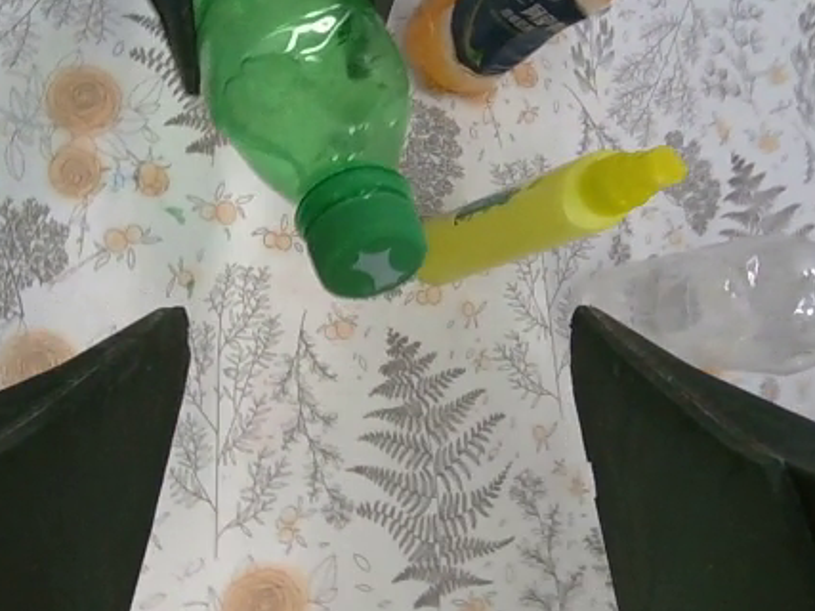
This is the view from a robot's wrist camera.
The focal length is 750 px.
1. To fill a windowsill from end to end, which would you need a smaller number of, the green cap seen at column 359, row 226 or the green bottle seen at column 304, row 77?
The green bottle
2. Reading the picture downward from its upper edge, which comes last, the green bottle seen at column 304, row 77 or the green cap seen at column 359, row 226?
The green cap
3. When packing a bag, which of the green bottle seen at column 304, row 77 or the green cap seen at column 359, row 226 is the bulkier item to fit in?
The green bottle
